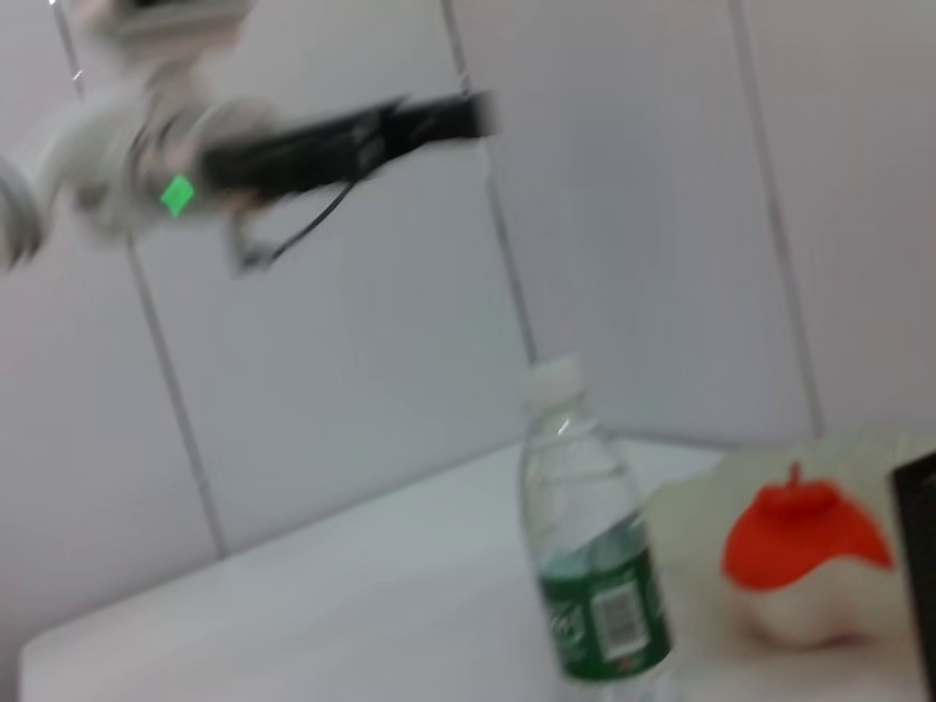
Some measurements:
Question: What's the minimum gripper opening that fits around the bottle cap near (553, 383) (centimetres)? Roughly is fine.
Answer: approximately 3 cm

